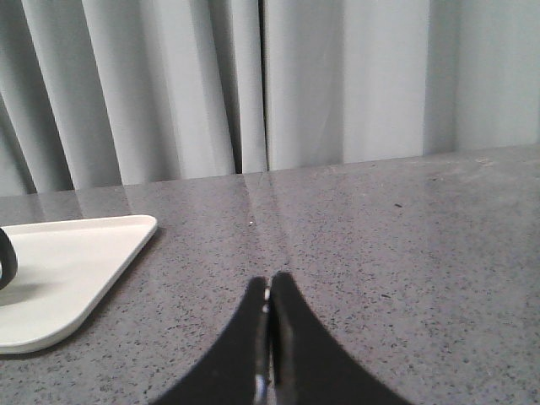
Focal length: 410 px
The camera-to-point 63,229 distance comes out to 49.3 cm.
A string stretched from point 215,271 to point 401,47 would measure 42.8 cm.
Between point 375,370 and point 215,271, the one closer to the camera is point 375,370.
